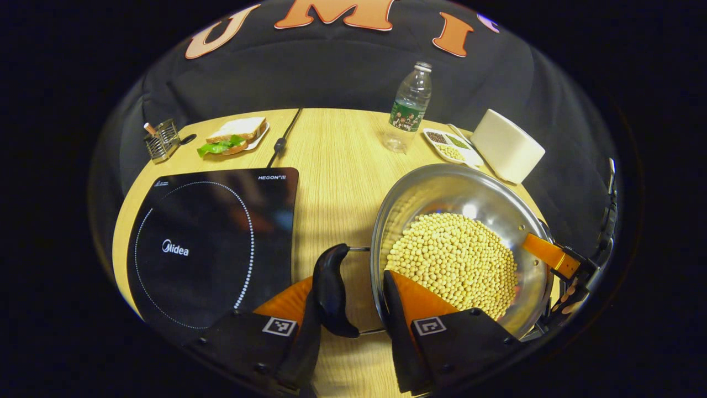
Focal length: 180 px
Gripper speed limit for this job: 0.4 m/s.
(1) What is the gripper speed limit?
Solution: The gripper speed limit is 0.4 m/s.
(2) What depth does the camera see the spot at (331, 290) at? Give it in centimetres.
Solution: 10.3 centimetres
(3) If I'm looking through this camera, how far away is the black induction cooktop at (210, 242)? Give it in centimetres.
Solution: 13.1 centimetres
(4) what is distance between the point at (405, 125) and the sandwich at (235, 135)
Give it in centimetres.
Solution: 33.9 centimetres
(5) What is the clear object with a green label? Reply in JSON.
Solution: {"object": "bottle"}
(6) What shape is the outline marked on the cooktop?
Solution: A circle.
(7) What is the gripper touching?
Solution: The gripper is at the black handle of a metal pan.
